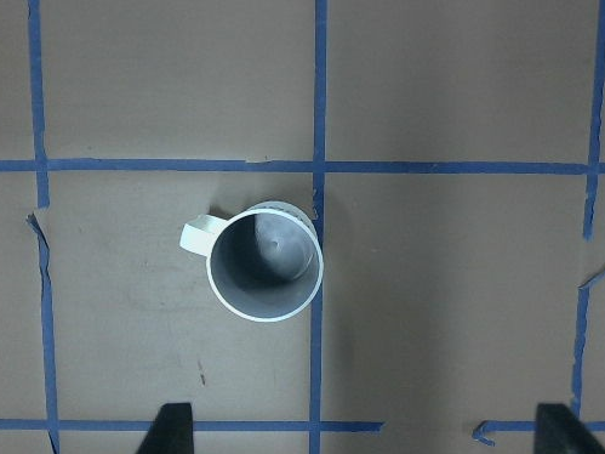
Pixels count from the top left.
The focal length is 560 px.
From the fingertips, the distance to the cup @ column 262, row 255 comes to three hundred thirty-nine millimetres.
